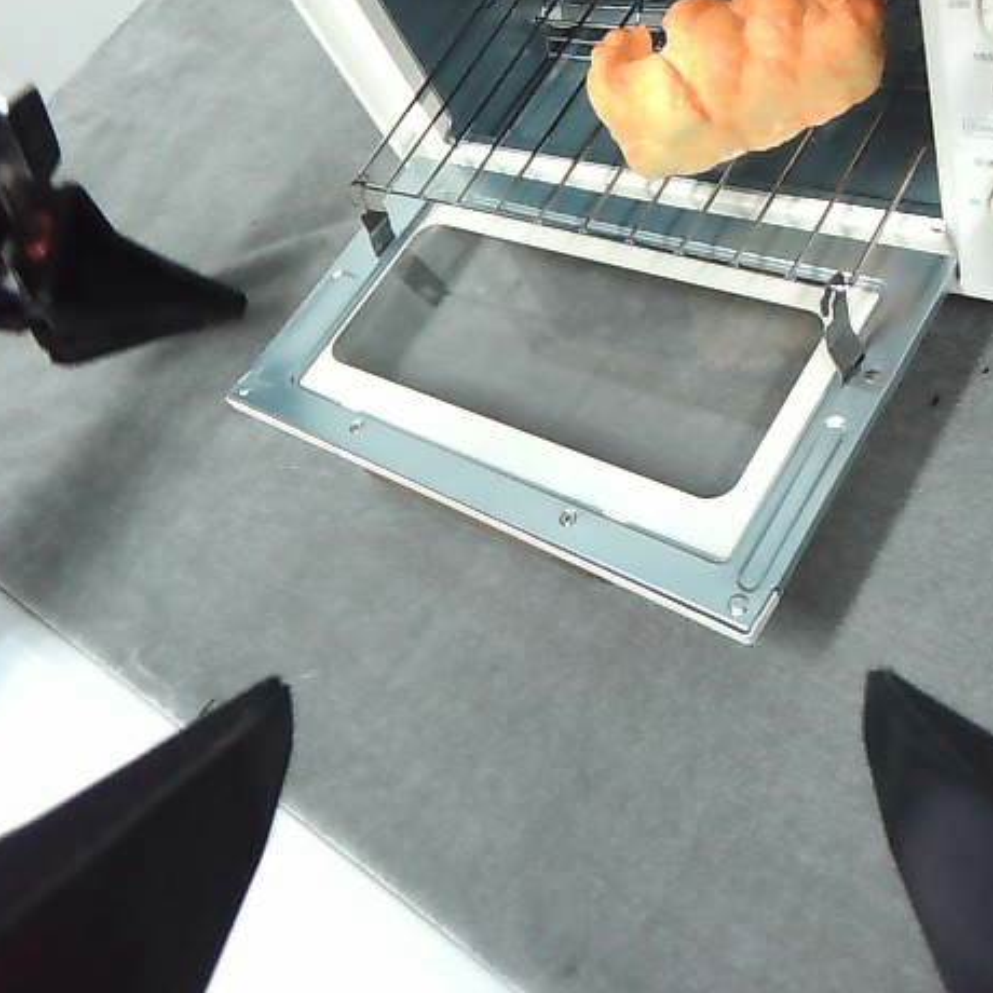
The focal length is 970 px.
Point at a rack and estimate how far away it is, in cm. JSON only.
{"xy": [499, 134], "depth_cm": 49.5}
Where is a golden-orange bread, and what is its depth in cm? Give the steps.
Position in the image: (758, 65)
Edges: (601, 117), (884, 15)
Apparent size = √((884 − 601)² + (117 − 15)²) = 301 px
Physical size ≈ 10.1 cm
Distance from the camera = focal length × physical size / apparent size = 970 × 10.1 / 301 = 32.5 cm
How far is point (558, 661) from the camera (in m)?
0.379
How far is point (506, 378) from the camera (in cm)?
46.7
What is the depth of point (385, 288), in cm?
53.1
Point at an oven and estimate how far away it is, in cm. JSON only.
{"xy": [637, 372], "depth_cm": 43.9}
